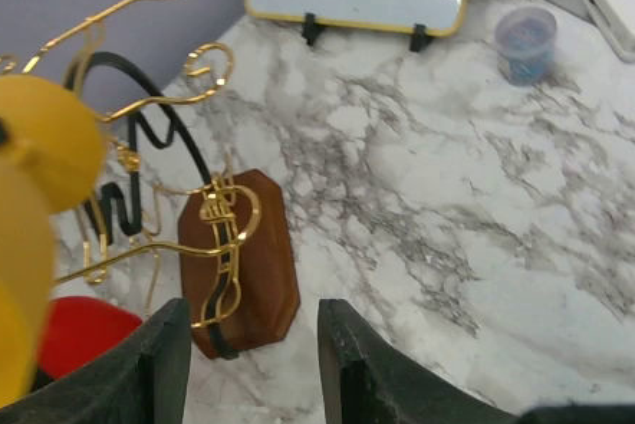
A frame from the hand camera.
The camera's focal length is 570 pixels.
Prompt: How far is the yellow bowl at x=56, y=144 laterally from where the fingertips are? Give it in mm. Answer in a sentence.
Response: The lateral offset of the yellow bowl at x=56, y=144 from the gripper fingertips is 104 mm left.

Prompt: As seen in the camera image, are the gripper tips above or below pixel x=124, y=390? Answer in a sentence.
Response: In the camera image, the gripper tips are above pixel x=124, y=390.

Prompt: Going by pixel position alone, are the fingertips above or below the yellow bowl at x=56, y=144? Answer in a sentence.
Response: In the picture, the fingertips are below the yellow bowl at x=56, y=144.

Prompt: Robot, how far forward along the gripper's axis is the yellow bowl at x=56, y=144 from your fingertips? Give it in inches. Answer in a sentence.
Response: The forward distance from the fingertips along the approach axis to the yellow bowl at x=56, y=144 is 5.4 in.

